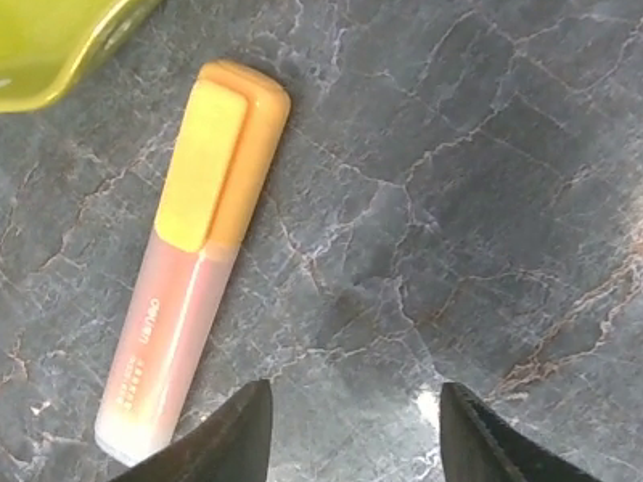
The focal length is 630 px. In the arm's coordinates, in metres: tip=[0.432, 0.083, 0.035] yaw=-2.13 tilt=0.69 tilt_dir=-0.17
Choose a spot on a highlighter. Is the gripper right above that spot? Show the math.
Highlighter: pixel (235, 114)
Spot straight below the gripper: (378, 370)
Gap right in the picture ≈ -0.027 m
Gap up in the picture ≈ 0.064 m
Picture right, in the arm's axes = (cos(yaw), sin(yaw)) = (cos(-2.13), sin(-2.13)) = (-0.531, -0.848)
Picture up, in the arm's axes = (-sin(yaw), cos(yaw)) = (0.848, -0.531)
Move = gap right × picture right + gap up × picture up = -0.027 × (-0.531, -0.848) + 0.064 × (0.848, -0.531) = (0.069, -0.011) m
New position = tip + move = (0.432, 0.083) + (0.069, -0.011) = (0.501, 0.072) m
Distance to move = √(0.069² + (-0.011)²) = 0.070 m
Lined up (within 0.02 m)? 0.070 ≥ 0.02, so no
